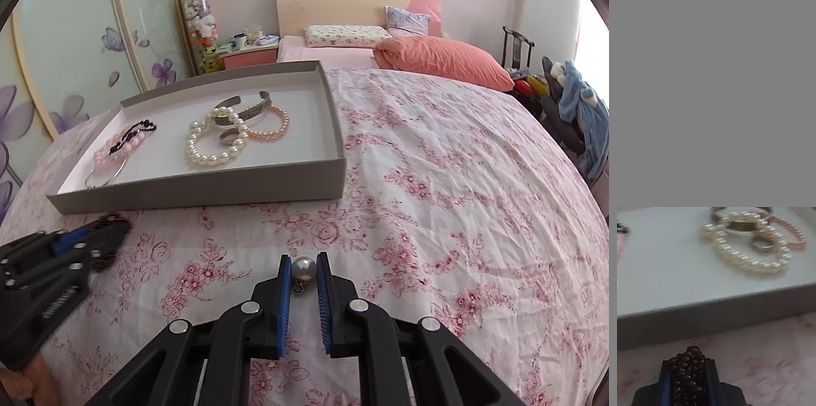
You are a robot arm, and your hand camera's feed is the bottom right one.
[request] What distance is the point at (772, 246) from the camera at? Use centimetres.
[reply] About 20.5 centimetres.
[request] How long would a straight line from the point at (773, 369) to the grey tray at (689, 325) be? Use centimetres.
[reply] Somewhere around 5.7 centimetres.
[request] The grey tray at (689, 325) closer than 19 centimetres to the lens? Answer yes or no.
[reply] yes
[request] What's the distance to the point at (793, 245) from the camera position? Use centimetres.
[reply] 21.5 centimetres.
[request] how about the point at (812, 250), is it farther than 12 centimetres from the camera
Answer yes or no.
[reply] yes
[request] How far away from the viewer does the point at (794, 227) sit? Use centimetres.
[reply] Approximately 23.4 centimetres.
